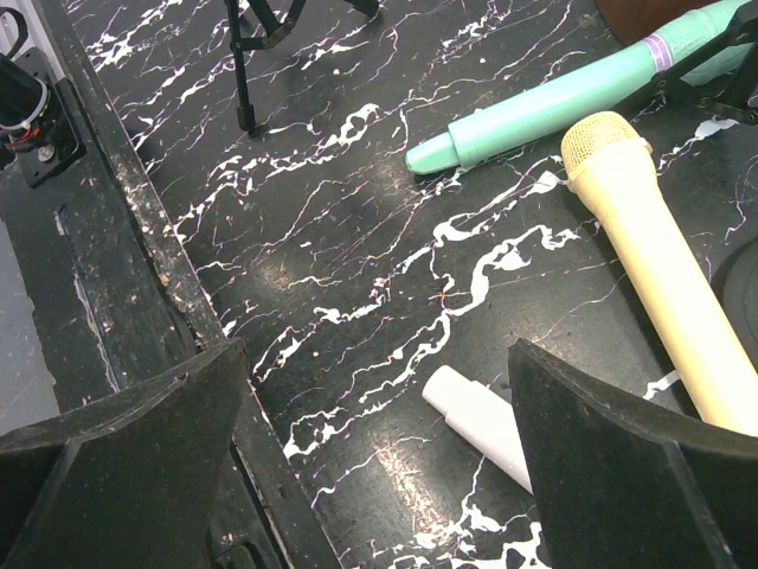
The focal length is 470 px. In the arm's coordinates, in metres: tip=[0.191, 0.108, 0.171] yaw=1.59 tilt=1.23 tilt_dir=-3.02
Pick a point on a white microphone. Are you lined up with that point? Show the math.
White microphone: at (477, 419)
Where the gripper would land if it went straight down: (439, 400)
Error right in the image ≈ 0.022 m
Error up in the image ≈ -0.010 m
Image right, in the arm's axes = (cos(yaw), sin(yaw)) = (cos(1.59), sin(1.59)) = (-0.019, 1.000)
Image up, in the arm's axes = (-sin(yaw), cos(yaw)) = (-1.000, -0.019)
Move = error right × image right + error up × image up = 0.022 × (-0.019, 1.000) + (-0.010) × (-1.000, -0.019) = (0.010, 0.022) m
New position = tip + move = (0.191, 0.108) + (0.010, 0.022) = (0.201, 0.130) m
Distance to move = √(0.010² + 0.022²) = 0.024 m
Lined up (within 0.02 m)? 0.024 ≥ 0.02, so no
